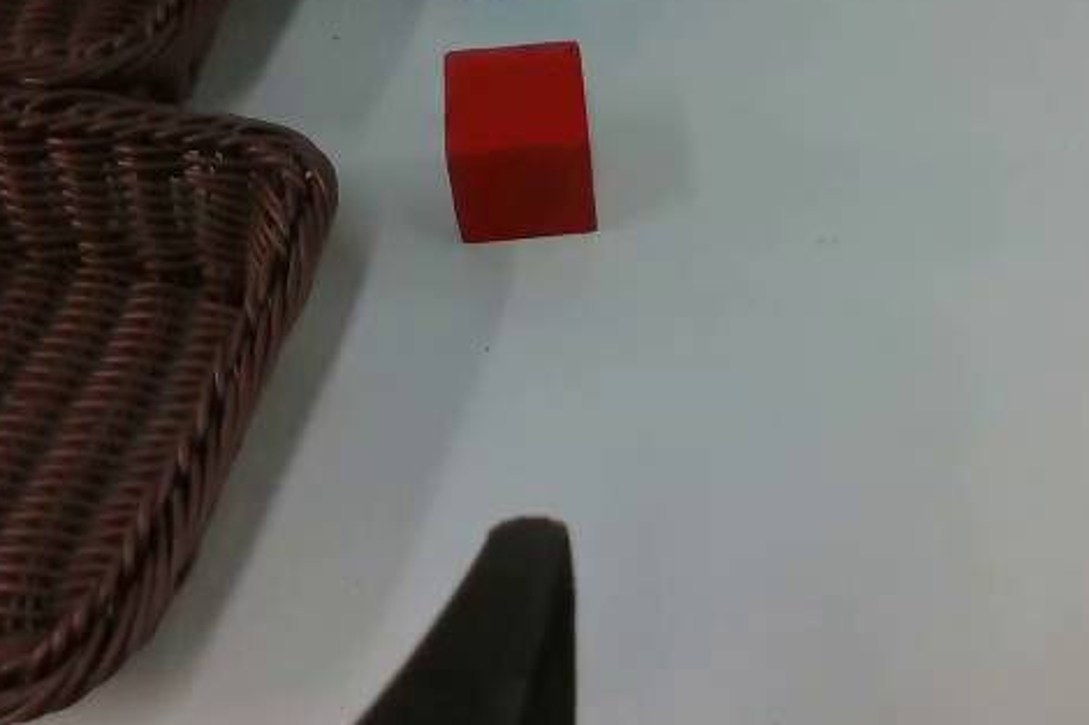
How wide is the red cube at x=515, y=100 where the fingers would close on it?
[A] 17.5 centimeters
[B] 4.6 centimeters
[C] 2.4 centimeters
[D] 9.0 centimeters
B
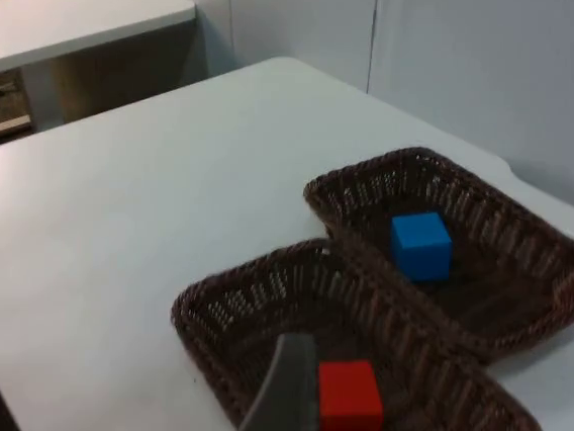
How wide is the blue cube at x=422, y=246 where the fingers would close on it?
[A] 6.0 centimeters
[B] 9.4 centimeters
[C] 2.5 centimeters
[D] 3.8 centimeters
A
